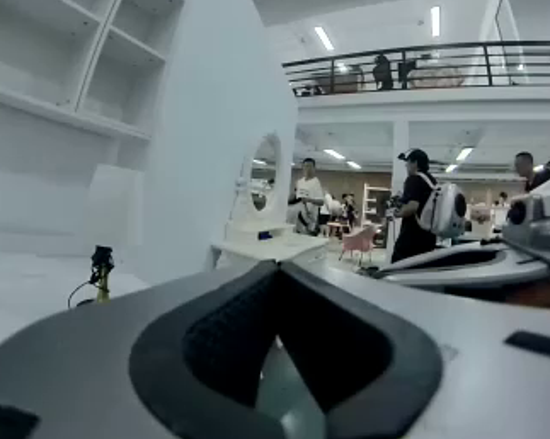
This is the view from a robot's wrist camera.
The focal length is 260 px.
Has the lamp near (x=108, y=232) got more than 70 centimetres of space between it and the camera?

no

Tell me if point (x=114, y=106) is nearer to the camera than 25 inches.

no

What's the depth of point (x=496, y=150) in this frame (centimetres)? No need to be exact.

444 centimetres

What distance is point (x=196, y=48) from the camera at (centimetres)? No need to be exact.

119 centimetres

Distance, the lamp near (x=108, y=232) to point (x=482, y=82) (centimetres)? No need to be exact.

525 centimetres

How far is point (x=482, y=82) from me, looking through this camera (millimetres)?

3231 millimetres

